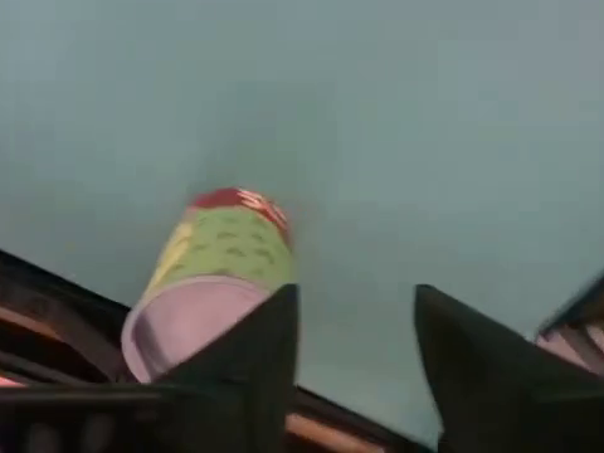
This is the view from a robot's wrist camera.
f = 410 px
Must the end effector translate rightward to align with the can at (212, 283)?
No.
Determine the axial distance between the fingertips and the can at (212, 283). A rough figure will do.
Approximately 3 cm.
